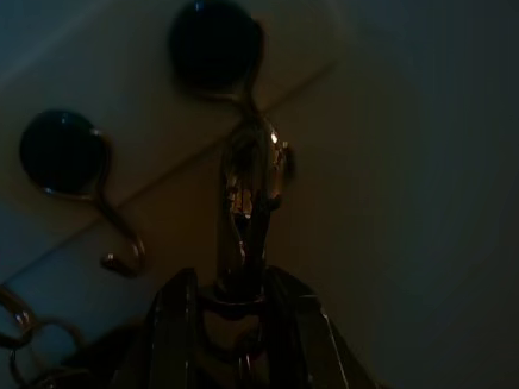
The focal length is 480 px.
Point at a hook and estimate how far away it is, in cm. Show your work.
Pixel: (66, 155)
Opposite edges: (34, 118), (145, 250)
Size in the image = sqrt((145 - 34)^2 + (250 - 118)^2) = 172 px
True size: about 4.3 cm
Distance = focal length * true size / size in the image = 480 * 4.3 / 172 = 12.0 cm
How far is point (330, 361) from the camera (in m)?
0.077
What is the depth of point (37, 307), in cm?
13.4
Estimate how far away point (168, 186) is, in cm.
12.0
